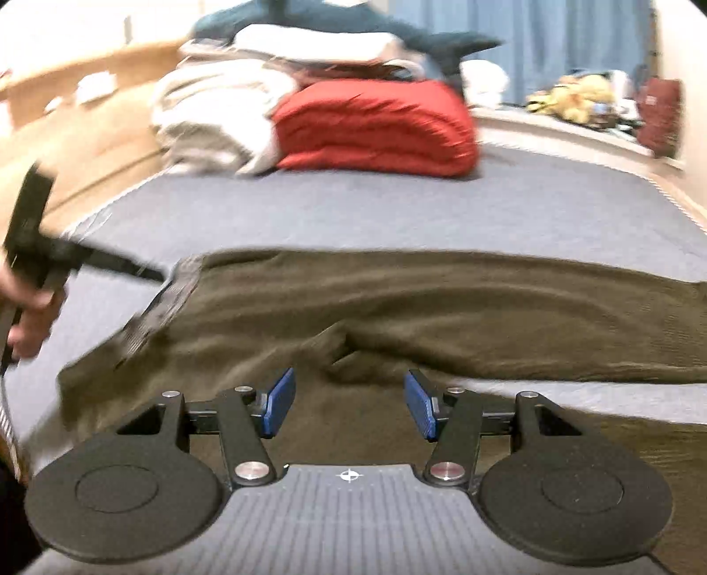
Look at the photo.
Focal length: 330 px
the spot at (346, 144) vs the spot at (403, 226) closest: the spot at (403, 226)
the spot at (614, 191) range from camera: 863 millimeters
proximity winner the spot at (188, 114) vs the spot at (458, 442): the spot at (458, 442)
